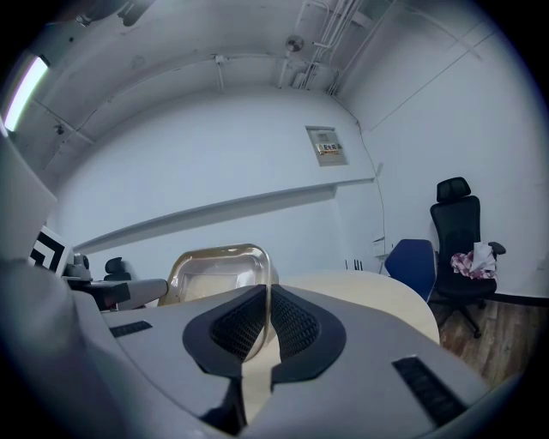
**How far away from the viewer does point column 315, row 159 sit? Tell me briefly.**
125.9 cm, roughly.

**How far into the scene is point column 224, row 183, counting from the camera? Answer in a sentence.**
Point column 224, row 183 sits about 108.8 cm away.

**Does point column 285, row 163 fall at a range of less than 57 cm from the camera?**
No

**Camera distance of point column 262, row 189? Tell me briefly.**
About 113.7 cm.

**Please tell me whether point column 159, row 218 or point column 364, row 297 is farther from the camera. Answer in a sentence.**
Point column 159, row 218 is the farther one.

